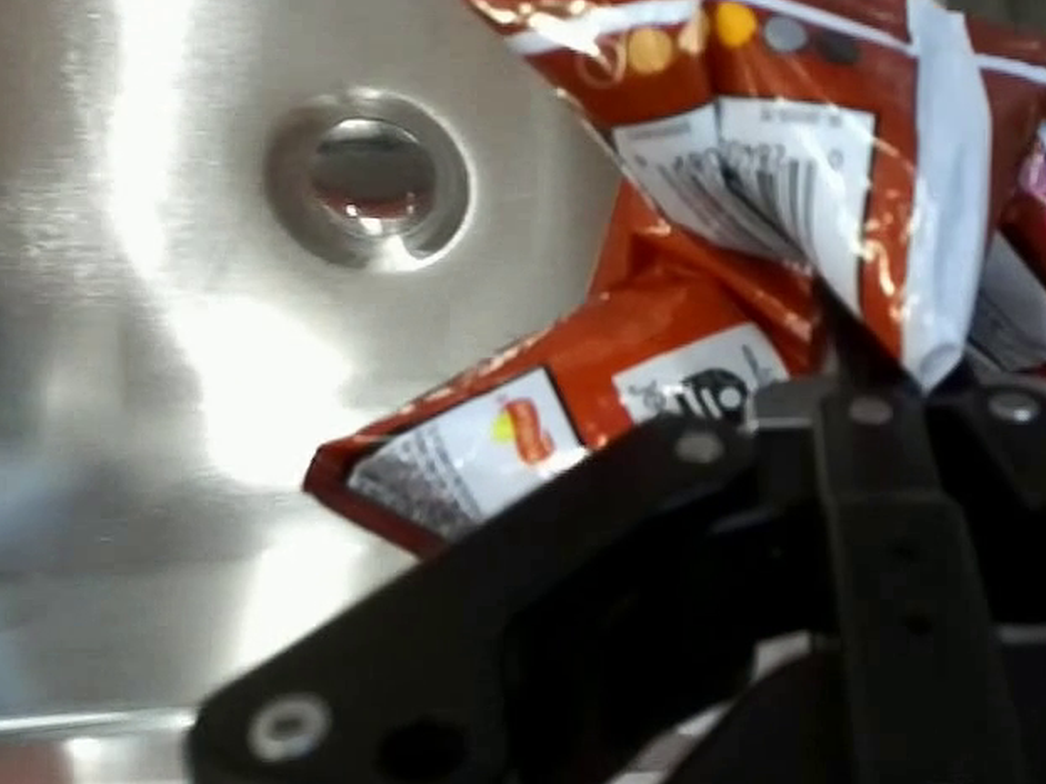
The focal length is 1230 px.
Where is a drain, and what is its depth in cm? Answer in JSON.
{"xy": [365, 167], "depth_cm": 40.9}
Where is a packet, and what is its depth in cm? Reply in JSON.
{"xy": [865, 138], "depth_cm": 14.2}
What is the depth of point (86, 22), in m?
0.383
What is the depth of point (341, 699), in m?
0.087
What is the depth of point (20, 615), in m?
0.413
